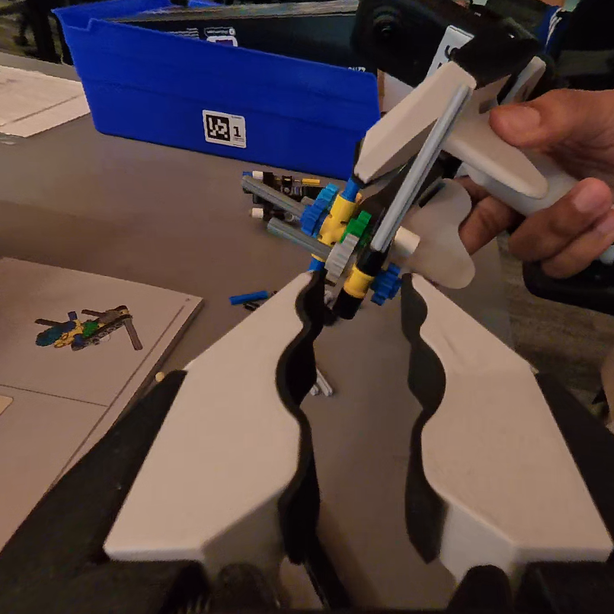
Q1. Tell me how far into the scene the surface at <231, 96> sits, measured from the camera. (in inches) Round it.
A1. 18

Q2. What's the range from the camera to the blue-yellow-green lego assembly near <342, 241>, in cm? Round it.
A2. 15

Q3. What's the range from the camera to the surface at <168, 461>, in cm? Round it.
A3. 8

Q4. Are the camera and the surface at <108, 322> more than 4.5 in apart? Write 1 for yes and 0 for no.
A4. 1

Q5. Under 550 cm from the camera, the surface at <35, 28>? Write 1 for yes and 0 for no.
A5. 1

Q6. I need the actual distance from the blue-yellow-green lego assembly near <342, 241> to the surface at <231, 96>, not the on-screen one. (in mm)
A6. 357

